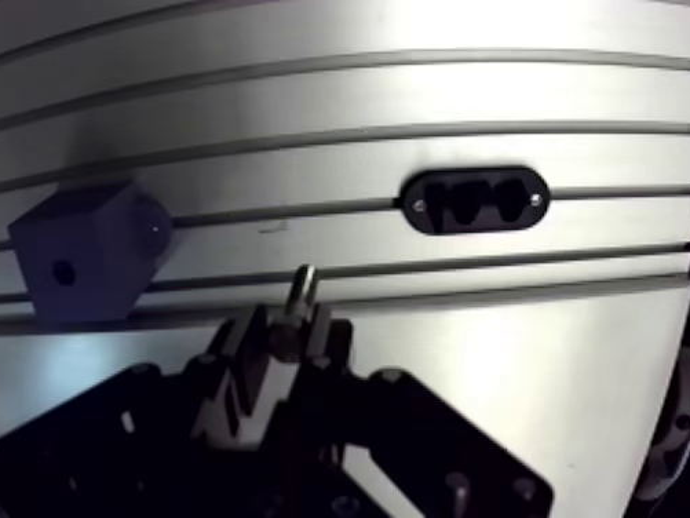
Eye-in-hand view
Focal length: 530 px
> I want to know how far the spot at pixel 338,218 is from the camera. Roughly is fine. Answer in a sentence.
From where the picture was taken, the spot at pixel 338,218 is about 368 millimeters away.
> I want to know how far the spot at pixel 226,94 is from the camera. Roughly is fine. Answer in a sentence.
From where the picture was taken, the spot at pixel 226,94 is about 333 millimeters away.
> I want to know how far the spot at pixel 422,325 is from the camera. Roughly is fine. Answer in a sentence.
From where the picture was taken, the spot at pixel 422,325 is about 391 millimeters away.
